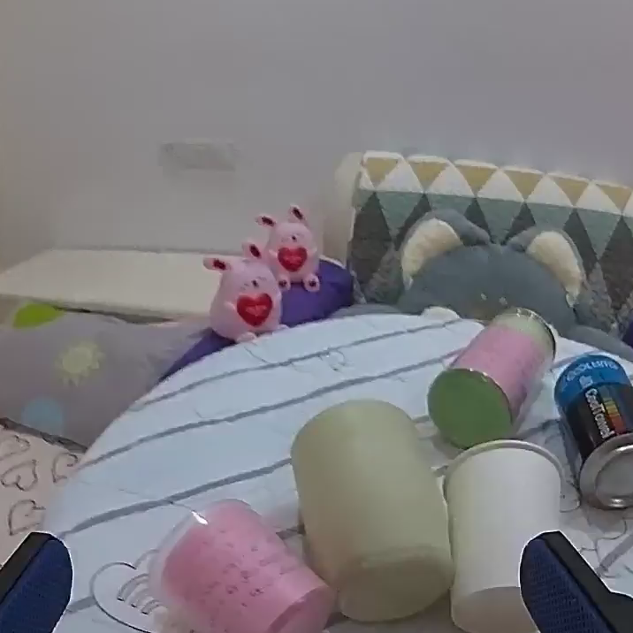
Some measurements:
The pale green cup at x=370, y=499 — how wide is it in reality? Reply in plain English.
72 mm or so.
which one closer to camera, the black-and-blue can at x=611, y=438 or the pale green cup at x=370, y=499? Reply in plain English.
Closer: the pale green cup
